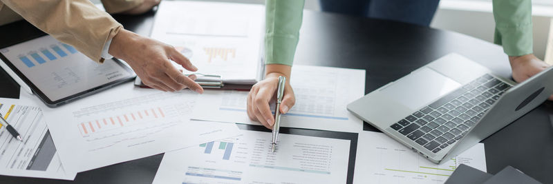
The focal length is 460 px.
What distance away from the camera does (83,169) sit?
0.93 meters

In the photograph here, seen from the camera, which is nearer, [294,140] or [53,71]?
[294,140]

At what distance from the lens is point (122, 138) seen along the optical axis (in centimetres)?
101

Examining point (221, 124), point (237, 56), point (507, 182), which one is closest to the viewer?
point (507, 182)

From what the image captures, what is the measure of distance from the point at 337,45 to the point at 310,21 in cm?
16

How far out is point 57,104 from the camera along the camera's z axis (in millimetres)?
1094

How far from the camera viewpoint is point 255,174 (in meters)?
0.93

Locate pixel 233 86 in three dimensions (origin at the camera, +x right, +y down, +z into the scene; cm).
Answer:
(-11, -1, 118)

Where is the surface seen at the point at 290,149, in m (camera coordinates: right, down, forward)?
(0.03, 0.12, 0.99)

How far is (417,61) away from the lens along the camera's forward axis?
1.28 m

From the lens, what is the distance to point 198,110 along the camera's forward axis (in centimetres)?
110

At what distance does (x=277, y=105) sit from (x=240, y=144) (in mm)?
131

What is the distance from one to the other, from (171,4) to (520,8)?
103 cm

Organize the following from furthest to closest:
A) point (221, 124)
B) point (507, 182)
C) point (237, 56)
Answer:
point (237, 56) → point (221, 124) → point (507, 182)

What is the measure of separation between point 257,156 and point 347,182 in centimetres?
20

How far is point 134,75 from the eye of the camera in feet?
3.93

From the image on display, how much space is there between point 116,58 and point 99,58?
77 millimetres

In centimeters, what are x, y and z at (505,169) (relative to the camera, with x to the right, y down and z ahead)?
(46, 16, 92)

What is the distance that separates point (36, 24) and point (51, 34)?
0.04 m

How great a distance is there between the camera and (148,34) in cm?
136

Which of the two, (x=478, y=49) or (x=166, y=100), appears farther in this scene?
(x=478, y=49)

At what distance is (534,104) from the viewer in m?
1.07

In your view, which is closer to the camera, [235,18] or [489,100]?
[489,100]
